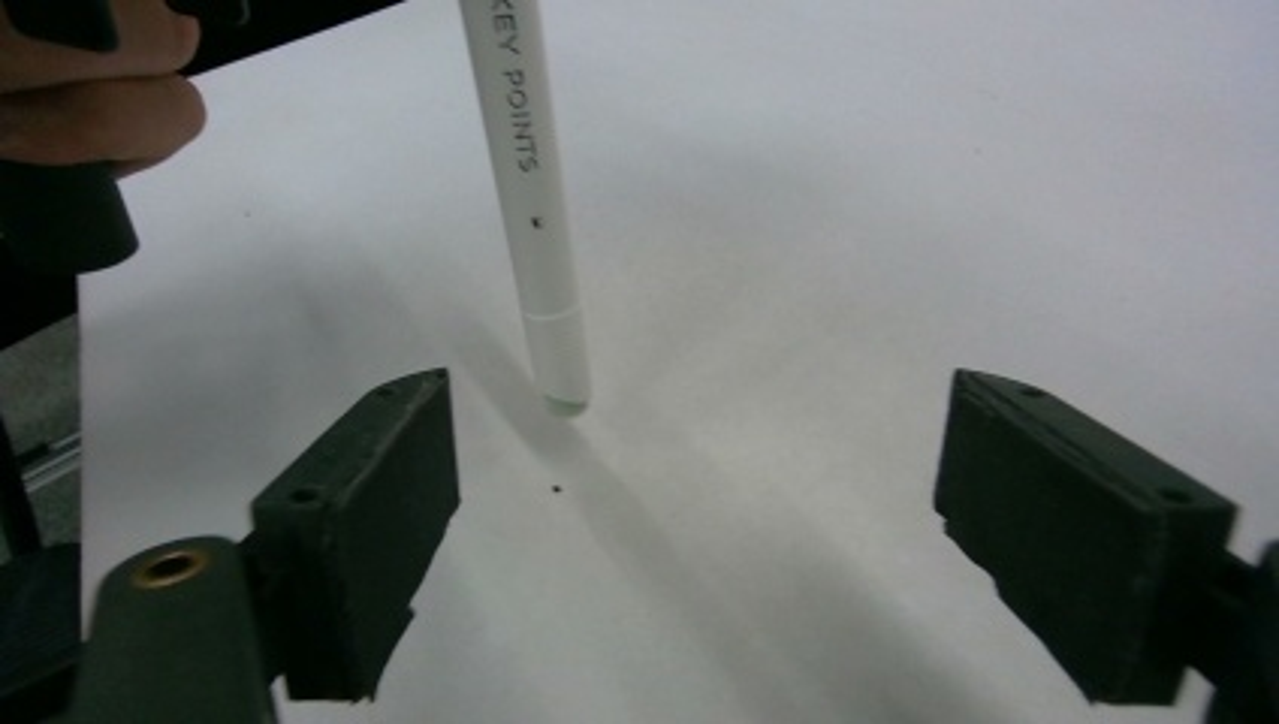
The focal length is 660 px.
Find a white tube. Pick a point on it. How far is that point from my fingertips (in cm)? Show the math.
Where the fingertips would meet: at (690, 399), depth ≈ 11.2 cm
White tube: at (529, 155), depth ≈ 13.1 cm
Ahead = object depth − fingertip depth = 13.1 − 11.2 = 1.9 cm
Right of the fingertips ≈ -3.1 cm
Down from the fingertips ≈ -4.8 cm
Straight-line distance = √(ahead² + right² + down²) = √(1.9² + (-3.1)² + (-4.8)²) = 6.0 cm
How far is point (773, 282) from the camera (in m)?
0.199
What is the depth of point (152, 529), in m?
0.176
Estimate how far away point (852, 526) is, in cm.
14.1
